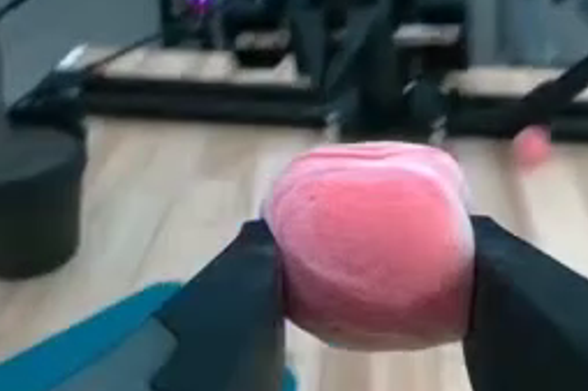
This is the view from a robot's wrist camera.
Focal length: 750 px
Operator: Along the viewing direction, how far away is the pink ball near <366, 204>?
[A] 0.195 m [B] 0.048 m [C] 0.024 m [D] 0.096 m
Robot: [D]
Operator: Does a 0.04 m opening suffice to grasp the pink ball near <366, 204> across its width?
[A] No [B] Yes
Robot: [B]
